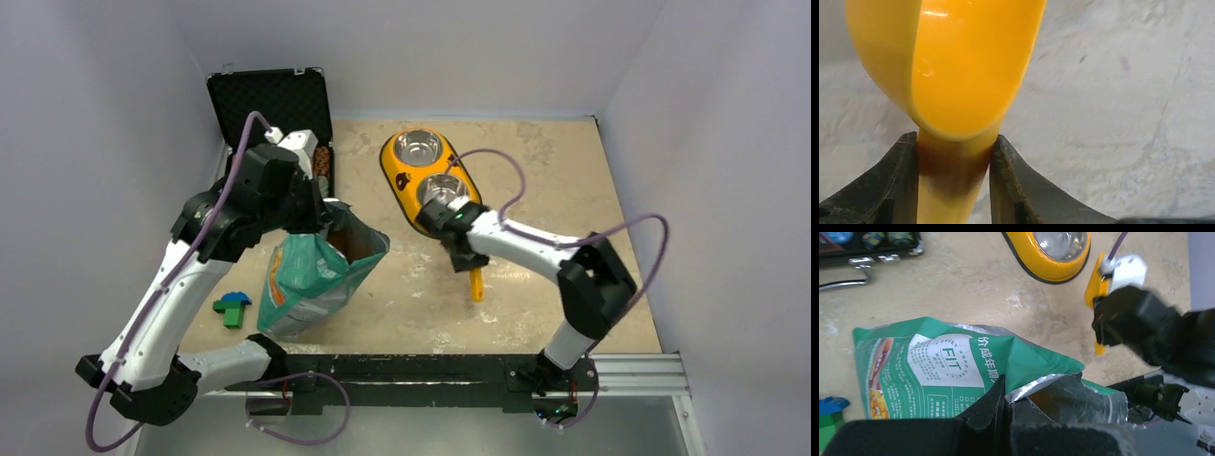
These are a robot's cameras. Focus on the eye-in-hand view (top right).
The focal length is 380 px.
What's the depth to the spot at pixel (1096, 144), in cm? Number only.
29.0
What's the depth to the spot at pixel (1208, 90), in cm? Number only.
31.9
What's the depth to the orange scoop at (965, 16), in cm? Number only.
12.9
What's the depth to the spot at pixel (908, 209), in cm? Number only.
8.7
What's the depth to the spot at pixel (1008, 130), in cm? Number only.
24.0
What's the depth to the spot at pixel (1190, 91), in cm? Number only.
30.9
